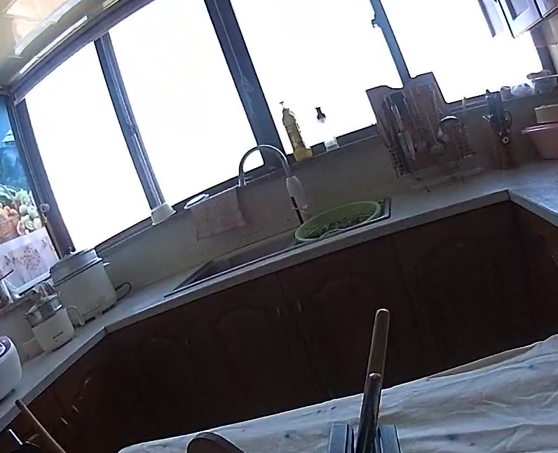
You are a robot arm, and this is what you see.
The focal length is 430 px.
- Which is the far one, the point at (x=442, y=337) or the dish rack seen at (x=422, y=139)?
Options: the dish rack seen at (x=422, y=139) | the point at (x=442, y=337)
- the dish rack seen at (x=422, y=139)
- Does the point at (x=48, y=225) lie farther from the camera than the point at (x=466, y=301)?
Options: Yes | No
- Yes
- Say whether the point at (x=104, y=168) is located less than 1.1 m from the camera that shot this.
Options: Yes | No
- No
